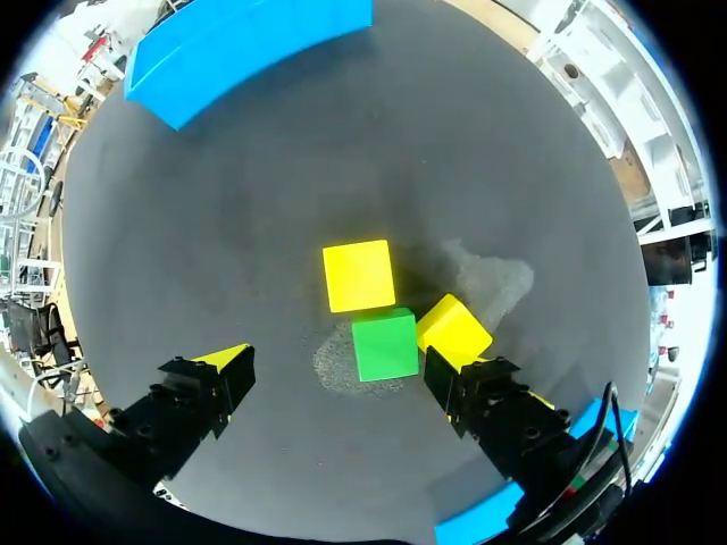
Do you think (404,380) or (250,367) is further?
(404,380)

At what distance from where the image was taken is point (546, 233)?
122 millimetres

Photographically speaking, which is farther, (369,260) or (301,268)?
(301,268)

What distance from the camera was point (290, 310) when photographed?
134mm

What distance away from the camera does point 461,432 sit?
6.2 centimetres

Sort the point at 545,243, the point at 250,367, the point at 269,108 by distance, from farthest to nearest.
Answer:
the point at 269,108 > the point at 545,243 > the point at 250,367

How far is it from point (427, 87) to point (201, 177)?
0.585ft

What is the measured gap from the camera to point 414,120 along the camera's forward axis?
0.438 ft

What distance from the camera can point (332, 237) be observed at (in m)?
0.134

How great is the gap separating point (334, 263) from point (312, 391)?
0.270 feet

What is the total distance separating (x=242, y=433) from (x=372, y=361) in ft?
0.408

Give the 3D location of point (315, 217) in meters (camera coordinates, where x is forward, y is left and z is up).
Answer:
(0.135, 0.020, 0.027)

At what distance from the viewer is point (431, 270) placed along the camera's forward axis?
0.129m

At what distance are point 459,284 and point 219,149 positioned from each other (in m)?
0.186

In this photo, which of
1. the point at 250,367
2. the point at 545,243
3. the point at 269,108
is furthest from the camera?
the point at 269,108

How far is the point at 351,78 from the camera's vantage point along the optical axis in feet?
0.455

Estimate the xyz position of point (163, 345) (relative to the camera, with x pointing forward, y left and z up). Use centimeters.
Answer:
(14.0, 14.8, -6.4)

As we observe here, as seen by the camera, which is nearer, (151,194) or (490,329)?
(490,329)

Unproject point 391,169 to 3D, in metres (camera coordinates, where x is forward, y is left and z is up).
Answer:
(0.133, -0.025, 0.057)

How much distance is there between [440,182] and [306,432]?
0.180m

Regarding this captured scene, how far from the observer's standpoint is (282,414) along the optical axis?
0.429 ft

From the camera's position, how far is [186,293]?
14.0cm
